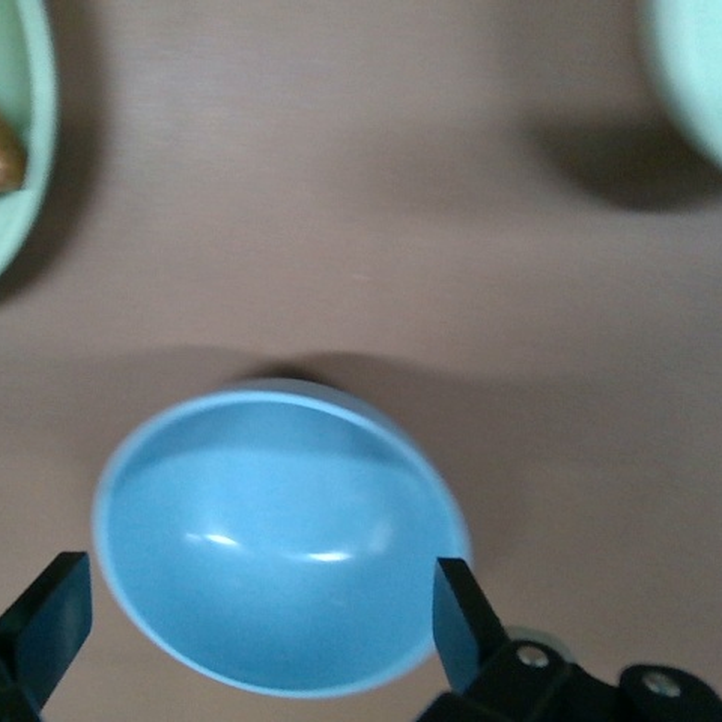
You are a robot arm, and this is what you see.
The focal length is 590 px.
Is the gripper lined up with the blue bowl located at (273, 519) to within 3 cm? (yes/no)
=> Yes
